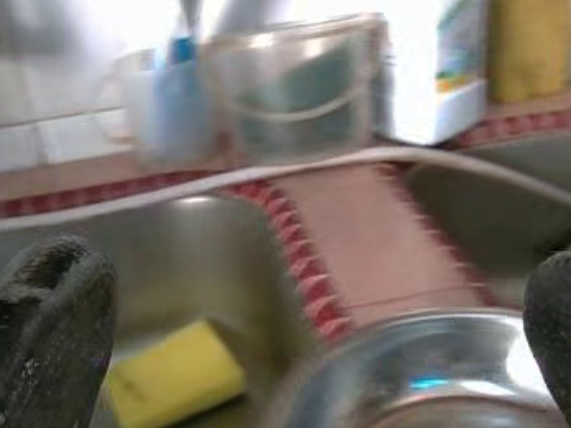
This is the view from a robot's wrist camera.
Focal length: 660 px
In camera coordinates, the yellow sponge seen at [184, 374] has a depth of 19.3 inches.
